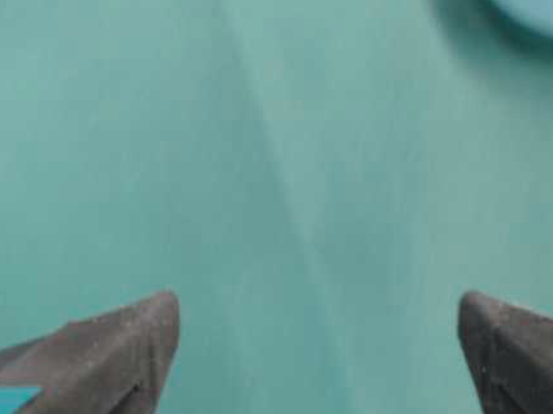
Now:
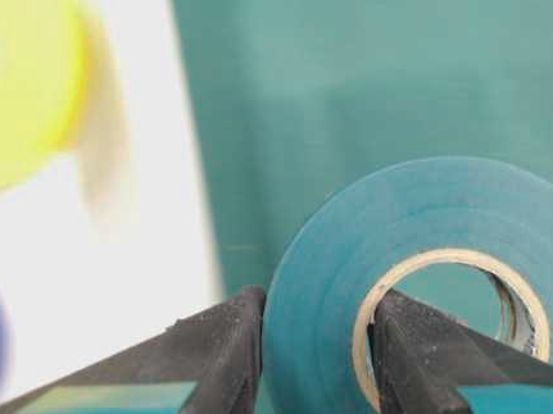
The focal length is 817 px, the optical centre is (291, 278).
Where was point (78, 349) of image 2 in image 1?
out of view
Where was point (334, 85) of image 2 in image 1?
out of view
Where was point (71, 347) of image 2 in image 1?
out of view
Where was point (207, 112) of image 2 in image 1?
out of view
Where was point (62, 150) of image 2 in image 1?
out of view
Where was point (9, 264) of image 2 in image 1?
out of view
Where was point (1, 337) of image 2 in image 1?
out of view
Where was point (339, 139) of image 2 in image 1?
out of view
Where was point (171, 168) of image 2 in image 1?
out of view
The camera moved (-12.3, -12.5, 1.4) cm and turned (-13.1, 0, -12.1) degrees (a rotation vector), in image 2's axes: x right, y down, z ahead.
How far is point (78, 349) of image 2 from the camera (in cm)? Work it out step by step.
In image 1: out of view, so can't triangulate
Estimated depth ≈ 23.2 cm
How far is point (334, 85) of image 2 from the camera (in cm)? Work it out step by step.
In image 1: out of view, so can't triangulate
Estimated depth ≈ 21.9 cm
